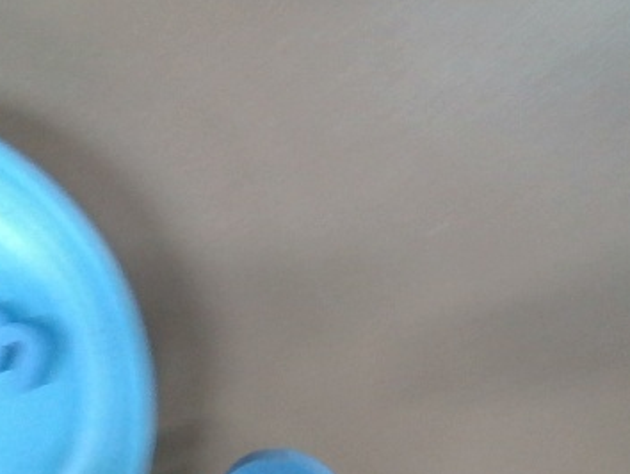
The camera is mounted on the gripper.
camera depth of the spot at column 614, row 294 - 24.2 cm
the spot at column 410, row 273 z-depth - 24.3 cm
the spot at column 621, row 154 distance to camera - 23.7 cm
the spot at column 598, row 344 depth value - 24.3 cm
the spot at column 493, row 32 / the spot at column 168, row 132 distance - 11.6 cm
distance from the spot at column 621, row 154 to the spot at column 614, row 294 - 4.9 cm
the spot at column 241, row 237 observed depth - 24.4 cm
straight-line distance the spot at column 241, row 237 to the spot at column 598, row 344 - 13.3 cm
